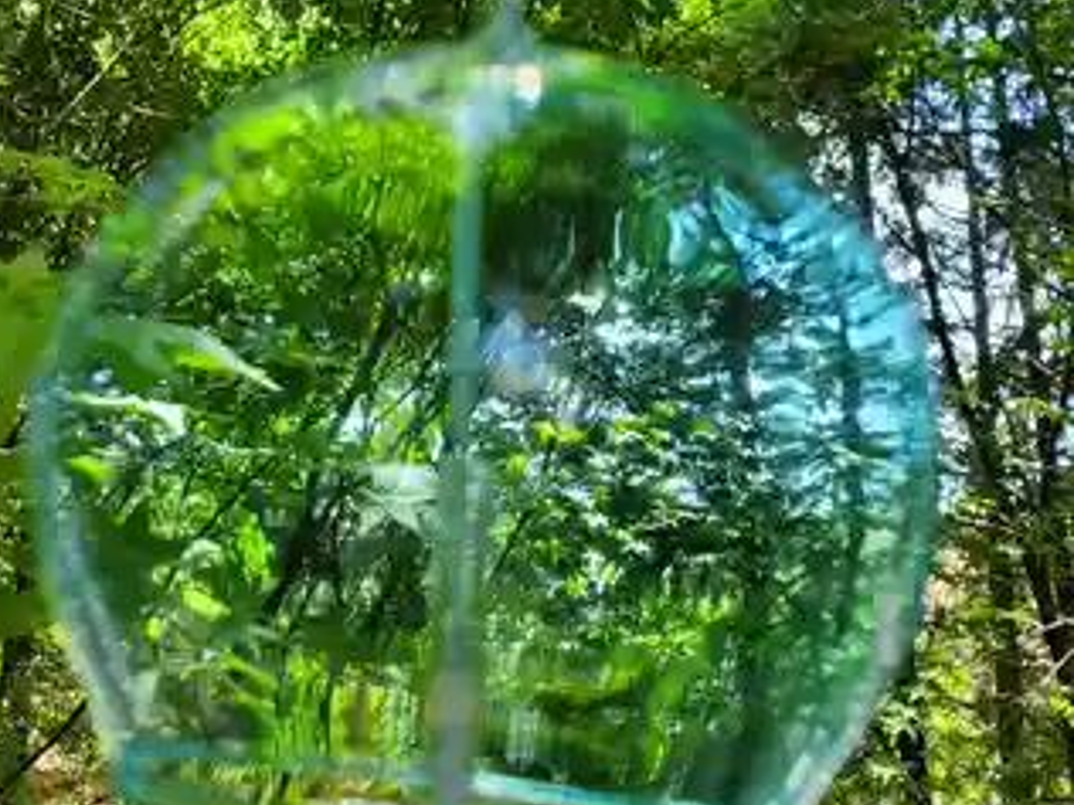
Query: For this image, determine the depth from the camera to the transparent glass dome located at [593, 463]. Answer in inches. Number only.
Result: 8.3
